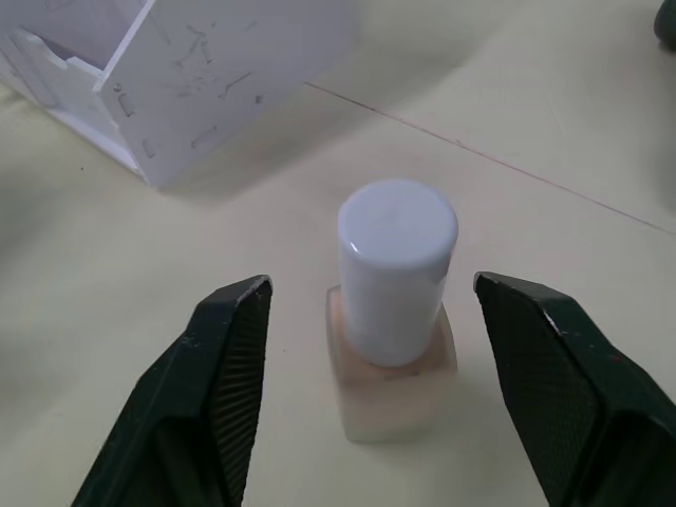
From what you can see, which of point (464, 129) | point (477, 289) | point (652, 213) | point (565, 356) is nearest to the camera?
point (565, 356)

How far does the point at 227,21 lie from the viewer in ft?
0.71

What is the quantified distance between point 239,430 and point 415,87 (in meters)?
0.27

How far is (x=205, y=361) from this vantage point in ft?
0.20

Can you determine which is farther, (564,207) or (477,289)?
(564,207)

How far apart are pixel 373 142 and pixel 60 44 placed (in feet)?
0.67

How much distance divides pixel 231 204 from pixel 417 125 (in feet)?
0.42

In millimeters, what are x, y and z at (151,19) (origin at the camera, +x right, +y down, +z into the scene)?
(-85, -104, 184)

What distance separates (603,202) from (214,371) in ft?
0.74

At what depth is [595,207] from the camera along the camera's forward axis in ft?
0.71

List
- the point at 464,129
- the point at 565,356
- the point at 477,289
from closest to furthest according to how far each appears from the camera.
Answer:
the point at 565,356 < the point at 477,289 < the point at 464,129

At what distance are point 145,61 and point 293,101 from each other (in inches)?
4.51

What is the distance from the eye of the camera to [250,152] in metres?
0.26

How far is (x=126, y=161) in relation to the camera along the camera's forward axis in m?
0.25

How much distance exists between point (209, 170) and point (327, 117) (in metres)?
0.09

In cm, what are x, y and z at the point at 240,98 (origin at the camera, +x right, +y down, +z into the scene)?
(-6.2, -9.3, 25.3)

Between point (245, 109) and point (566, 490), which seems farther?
point (245, 109)

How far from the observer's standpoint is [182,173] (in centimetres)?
25.0

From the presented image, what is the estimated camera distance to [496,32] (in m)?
0.33

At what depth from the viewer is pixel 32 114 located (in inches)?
11.75

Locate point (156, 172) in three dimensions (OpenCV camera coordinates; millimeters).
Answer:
(-104, -44, 233)

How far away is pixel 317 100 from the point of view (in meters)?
0.29

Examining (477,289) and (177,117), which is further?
(177,117)
